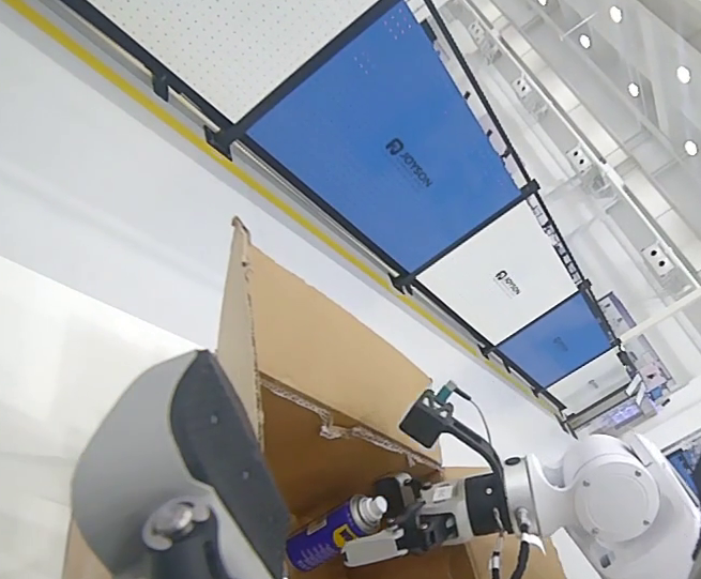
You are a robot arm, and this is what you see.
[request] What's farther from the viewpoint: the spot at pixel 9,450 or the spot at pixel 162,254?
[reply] spot at pixel 162,254
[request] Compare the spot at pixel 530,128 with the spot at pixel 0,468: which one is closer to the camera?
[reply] spot at pixel 0,468
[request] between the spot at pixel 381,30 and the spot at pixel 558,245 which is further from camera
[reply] spot at pixel 558,245
